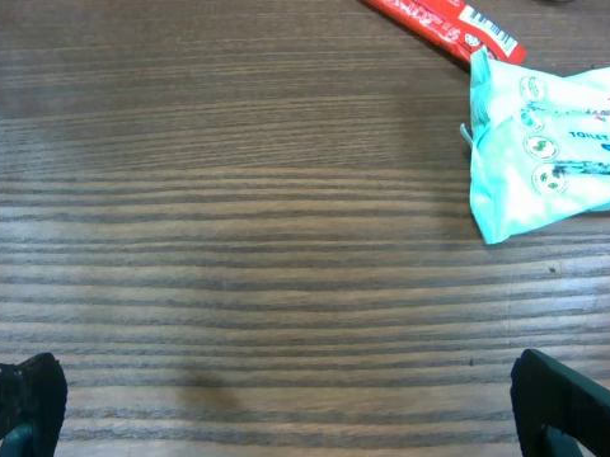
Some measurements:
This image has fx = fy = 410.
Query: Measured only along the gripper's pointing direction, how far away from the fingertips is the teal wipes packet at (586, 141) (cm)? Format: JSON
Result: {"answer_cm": 10}
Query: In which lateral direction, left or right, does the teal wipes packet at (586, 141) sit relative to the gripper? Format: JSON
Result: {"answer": "right"}
